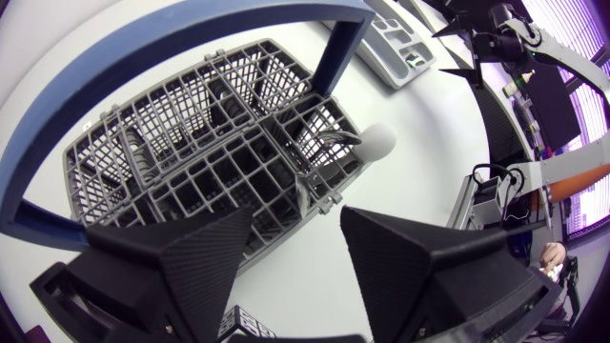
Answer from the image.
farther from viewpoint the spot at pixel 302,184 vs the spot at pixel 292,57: The spot at pixel 292,57
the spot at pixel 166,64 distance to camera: 10.9in
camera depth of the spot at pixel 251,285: 8.2in
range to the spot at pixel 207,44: 12.3in
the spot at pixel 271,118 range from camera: 6.0in
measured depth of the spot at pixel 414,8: 32.4in
